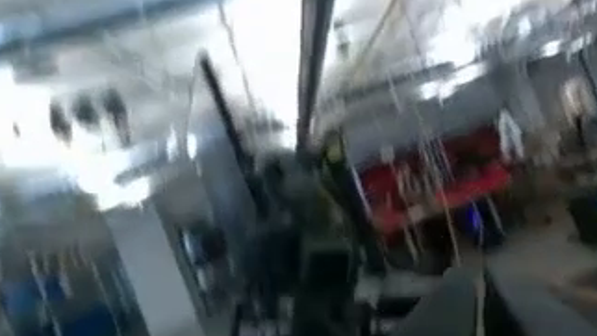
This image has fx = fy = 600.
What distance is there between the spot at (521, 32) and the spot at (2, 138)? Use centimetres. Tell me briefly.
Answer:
Straight-line distance, the spot at (521, 32) to the spot at (2, 138): 434.8 centimetres.
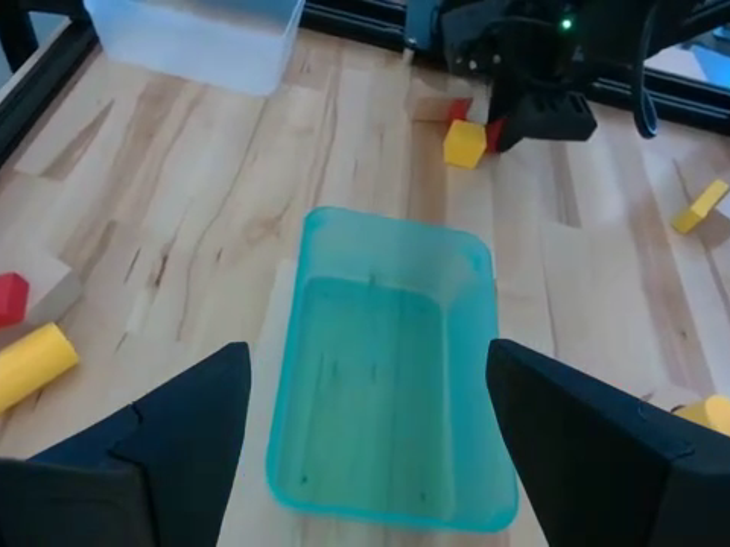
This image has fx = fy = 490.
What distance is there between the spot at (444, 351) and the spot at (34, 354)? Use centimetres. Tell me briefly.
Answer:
Straight-line distance, the spot at (444, 351) to the spot at (34, 354): 26.5 centimetres.
